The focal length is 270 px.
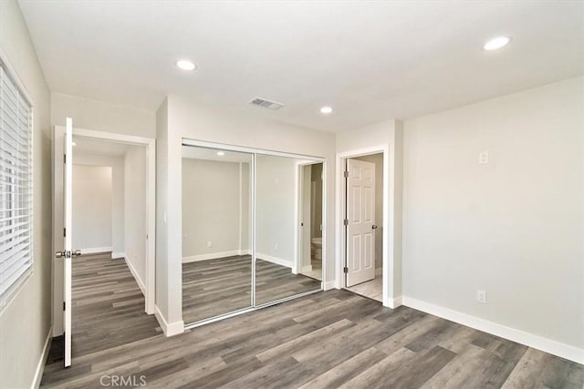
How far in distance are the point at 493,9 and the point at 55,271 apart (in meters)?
4.21

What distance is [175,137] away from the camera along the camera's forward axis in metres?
2.88

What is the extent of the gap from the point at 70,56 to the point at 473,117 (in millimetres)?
3901

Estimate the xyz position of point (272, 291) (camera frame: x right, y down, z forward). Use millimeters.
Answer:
(-290, 1431, 3953)

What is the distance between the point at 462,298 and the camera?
3135 millimetres

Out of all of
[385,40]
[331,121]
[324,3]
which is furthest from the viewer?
[331,121]

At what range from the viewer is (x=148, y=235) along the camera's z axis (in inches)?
129

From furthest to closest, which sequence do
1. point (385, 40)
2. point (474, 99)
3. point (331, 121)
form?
point (331, 121), point (474, 99), point (385, 40)

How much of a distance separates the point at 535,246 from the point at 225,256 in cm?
361

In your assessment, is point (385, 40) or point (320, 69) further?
point (320, 69)

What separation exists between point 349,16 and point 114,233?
715cm

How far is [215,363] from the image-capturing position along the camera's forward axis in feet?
7.65

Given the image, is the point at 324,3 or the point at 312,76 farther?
the point at 312,76

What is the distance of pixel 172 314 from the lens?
2824 millimetres

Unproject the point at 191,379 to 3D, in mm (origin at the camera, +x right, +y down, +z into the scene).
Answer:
(-801, 1471, 2121)

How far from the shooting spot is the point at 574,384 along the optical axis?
2.10 metres

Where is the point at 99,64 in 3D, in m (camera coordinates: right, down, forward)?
(-1.57, -1.06, 2.17)

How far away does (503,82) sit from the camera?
2.49 m

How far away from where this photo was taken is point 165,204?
2916 mm

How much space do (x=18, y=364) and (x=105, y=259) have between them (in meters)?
5.56

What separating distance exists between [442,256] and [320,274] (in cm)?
193

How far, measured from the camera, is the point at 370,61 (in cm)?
210
